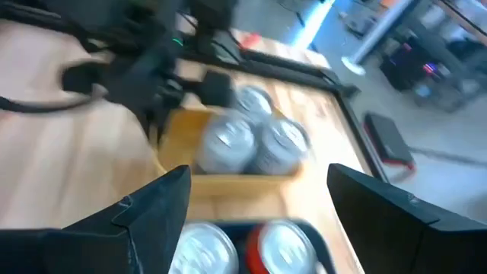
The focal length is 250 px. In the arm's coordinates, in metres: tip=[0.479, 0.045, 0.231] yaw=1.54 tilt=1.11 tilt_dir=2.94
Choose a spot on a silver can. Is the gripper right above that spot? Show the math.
Silver can: pixel (283, 149)
Spot straight below the gripper: (206, 254)
Error right in the image ≈ 0.082 m
Error up in the image ≈ 0.128 m
Image right, in the arm's axes = (cos(yaw), sin(yaw)) = (cos(1.54), sin(1.54)) = (0.031, 1.000)
Image up, in the arm's axes = (-sin(yaw), cos(yaw)) = (-1.000, 0.031)
Move = error right × image right + error up × image up = 0.082 × (0.031, 1.000) + 0.128 × (-1.000, 0.031) = (-0.125, 0.086) m
Goal = tip + move = (0.479, 0.045) + (-0.125, 0.086) = (0.354, 0.131) m
Length of the move = √((-0.125)² + 0.086²) = 0.152 m
Lined up (within 0.02 m)? 0.152 ≥ 0.02, so no
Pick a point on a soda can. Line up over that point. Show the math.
Soda can: pixel (281, 253)
Spot straight below the gripper: (206, 254)
Error right in the image ≈ 0.067 m
Error up in the image ≈ 0.007 m
Image right, in the arm's axes = (cos(yaw), sin(yaw)) = (cos(1.54), sin(1.54)) = (0.031, 1.000)
Image up, in the arm's axes = (-sin(yaw), cos(yaw)) = (-1.000, 0.031)
Move = error right × image right + error up × image up = 0.067 × (0.031, 1.000) + 0.007 × (-1.000, 0.031) = (-0.005, 0.067) m
Goal = tip + move = (0.479, 0.045) + (-0.005, 0.067) = (0.474, 0.112) m
Length of the move = √((-0.005)² + 0.067²) = 0.067 m
Lined up to begin with (within 0.02 m)? 0.067 ≥ 0.02, so no
